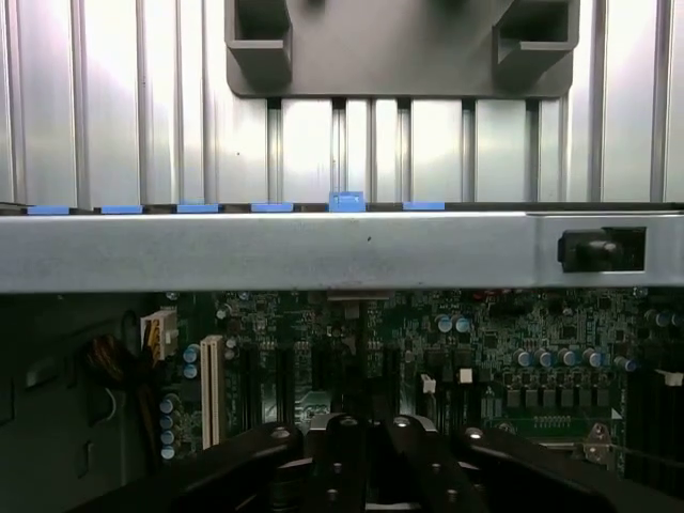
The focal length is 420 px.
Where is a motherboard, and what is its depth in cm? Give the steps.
Position in the image: (532, 363)
Opposite edges: (159, 380), (626, 380)
Span in pixels = 626 - 159 = 467 px
Real span ~ 27.3 cm
Distance from the camera = focal length * real span / span in pixels = 420 * 27.3 / 467 = 24.6 cm
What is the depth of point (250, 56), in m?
0.219
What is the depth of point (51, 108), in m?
0.254
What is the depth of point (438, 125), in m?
0.258
